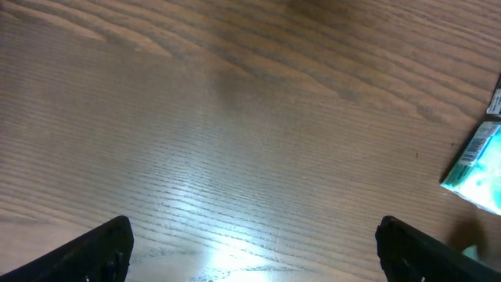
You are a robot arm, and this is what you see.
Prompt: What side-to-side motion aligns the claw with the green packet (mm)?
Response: Right 206 millimeters.

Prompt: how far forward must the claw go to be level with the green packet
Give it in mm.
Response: 125 millimeters.

